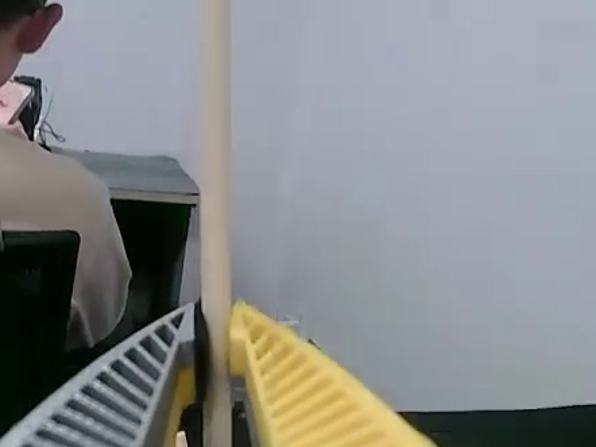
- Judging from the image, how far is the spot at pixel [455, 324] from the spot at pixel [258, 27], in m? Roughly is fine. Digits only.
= 1.01
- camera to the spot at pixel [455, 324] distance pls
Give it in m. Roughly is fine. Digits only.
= 1.07
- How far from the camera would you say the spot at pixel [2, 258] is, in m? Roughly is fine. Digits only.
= 0.46
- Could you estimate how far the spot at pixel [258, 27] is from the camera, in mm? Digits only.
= 1682
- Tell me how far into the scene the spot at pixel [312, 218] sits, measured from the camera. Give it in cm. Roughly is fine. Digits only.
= 147
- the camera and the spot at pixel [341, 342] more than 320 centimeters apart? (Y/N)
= N
